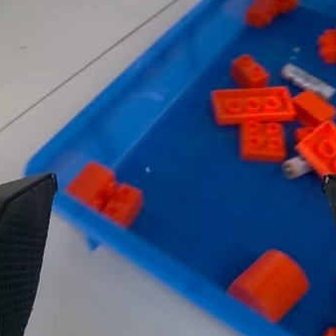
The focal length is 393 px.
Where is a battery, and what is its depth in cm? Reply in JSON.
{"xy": [309, 79], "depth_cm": 31.9}
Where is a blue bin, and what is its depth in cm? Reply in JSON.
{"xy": [135, 131], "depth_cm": 29.1}
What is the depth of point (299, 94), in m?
0.324
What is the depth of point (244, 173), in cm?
27.8
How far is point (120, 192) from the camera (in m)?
0.248
